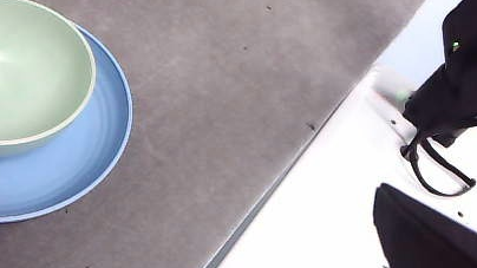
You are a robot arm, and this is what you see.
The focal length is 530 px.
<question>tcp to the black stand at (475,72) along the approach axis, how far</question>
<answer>About 34.5 centimeters.</answer>
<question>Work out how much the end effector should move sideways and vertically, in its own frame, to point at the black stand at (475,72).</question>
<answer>Right: 26.4 centimeters, down: 9.7 centimeters.</answer>
